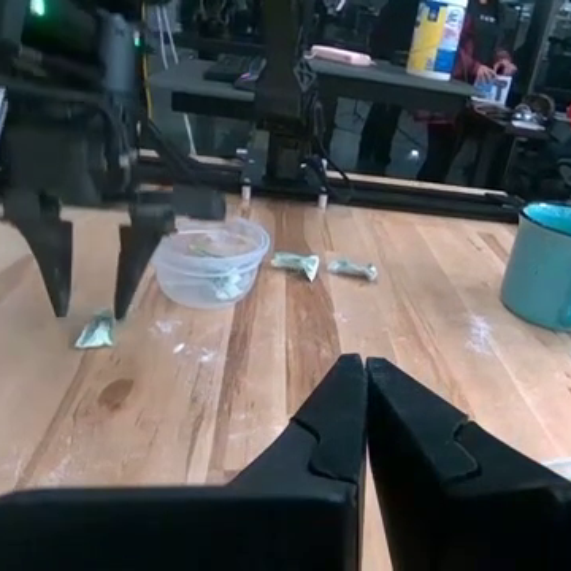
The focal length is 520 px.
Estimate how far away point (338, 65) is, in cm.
126.2
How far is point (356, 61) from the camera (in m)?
1.298
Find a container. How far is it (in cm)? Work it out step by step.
Position in the image: (436, 46)
Edge pixels: (415, 32), (456, 41)
Size in the image = sqrt((456 - 415)**2 + (41 - 32)**2) = 42 px
Physical size ~ 10.4 cm
Distance = focal length * physical size / size in the image = 520 * 10.4 / 42 = 128.8 cm
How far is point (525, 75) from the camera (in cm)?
292.6
